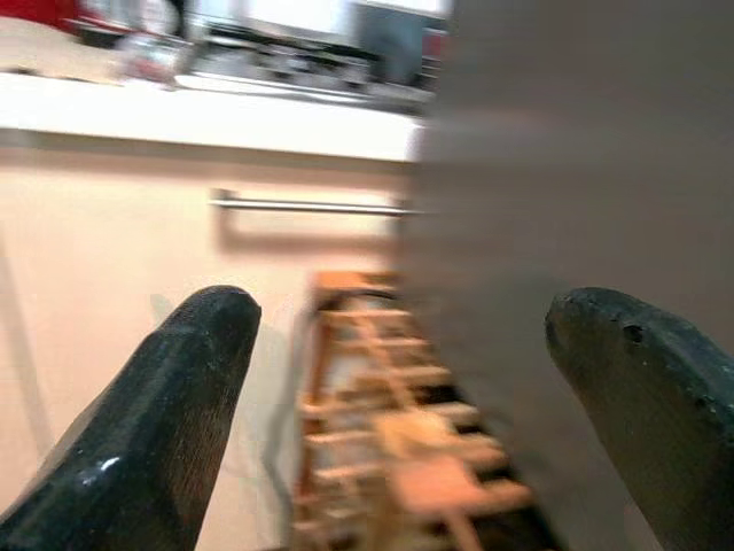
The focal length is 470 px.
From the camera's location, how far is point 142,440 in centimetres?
5.5

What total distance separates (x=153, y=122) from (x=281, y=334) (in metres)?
0.27

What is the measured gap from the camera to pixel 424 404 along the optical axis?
1.255 feet

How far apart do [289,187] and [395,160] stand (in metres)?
0.11

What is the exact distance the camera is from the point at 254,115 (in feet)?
1.33

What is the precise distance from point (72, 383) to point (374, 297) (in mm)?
346

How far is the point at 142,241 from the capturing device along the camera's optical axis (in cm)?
44.1

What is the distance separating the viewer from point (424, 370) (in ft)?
1.29

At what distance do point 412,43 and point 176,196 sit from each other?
60.2 cm

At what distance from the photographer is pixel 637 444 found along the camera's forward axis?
7.6 centimetres

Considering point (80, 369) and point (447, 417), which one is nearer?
point (447, 417)

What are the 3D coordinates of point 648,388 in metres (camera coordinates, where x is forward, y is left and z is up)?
(0.071, -0.044, -0.018)

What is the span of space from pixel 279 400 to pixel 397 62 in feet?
2.08

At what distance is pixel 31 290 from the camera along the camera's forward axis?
1.444 feet

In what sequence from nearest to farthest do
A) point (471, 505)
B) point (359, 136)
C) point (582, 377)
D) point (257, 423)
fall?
point (582, 377) < point (471, 505) < point (359, 136) < point (257, 423)

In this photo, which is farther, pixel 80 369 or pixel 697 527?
pixel 80 369

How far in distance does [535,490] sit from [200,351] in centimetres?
26.9

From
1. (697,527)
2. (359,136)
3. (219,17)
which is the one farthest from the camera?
(219,17)

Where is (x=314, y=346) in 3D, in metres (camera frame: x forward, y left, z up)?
(0.541, 0.061, -0.087)

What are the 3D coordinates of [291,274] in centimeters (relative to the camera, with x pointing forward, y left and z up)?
(50.4, 8.2, -0.4)

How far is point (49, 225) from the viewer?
413 millimetres

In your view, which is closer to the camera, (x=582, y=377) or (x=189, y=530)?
(x=189, y=530)

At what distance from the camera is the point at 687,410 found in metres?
0.06
